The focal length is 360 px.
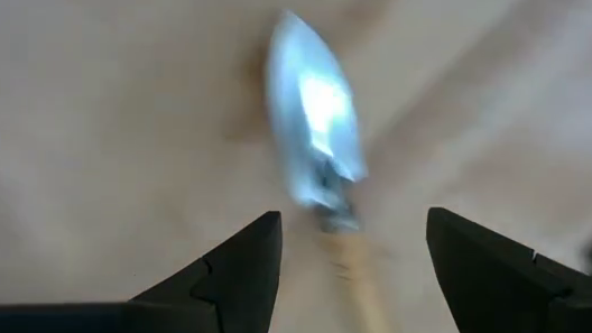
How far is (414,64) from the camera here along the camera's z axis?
145mm

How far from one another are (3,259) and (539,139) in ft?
0.781

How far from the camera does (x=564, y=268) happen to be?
2.57 inches

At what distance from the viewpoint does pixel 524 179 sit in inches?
7.27

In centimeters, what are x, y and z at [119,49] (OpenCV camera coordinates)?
(-5.7, -3.8, 12.0)

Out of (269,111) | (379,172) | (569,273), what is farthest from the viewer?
(379,172)

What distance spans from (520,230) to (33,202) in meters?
0.231

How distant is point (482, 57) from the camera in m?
0.151

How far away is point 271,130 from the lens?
0.467 feet

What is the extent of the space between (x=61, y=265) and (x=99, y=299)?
0.070ft

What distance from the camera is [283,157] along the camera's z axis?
147mm

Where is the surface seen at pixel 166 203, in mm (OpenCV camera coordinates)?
(-50, 14, 144)

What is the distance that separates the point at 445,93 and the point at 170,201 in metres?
0.123

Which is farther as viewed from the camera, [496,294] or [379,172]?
[379,172]

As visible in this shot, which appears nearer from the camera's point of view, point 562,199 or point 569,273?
point 569,273

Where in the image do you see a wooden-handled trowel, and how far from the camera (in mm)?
(312, 121), 132 mm

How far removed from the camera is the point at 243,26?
12.5 cm

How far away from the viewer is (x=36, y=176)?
5.08 inches
